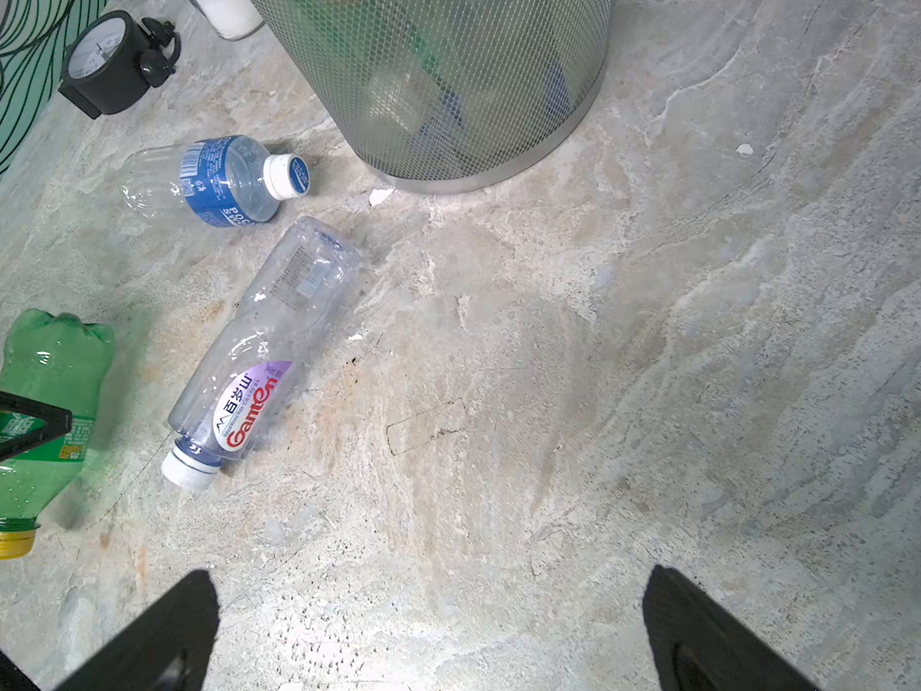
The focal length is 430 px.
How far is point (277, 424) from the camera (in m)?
0.309
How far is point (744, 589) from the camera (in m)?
0.201
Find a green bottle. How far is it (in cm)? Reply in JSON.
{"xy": [57, 350], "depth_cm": 32.1}
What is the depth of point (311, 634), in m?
0.257
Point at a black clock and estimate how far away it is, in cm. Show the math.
Position in the image: (117, 64)
Endpoints: (75, 105), (159, 21)
Size in pixels = √((159 − 75)² + (105 − 21)²) = 119 px
Real size ≈ 13.8 cm
Depth = focal length × real size / size in pixels = 430 × 13.8 / 119 = 49.9 cm
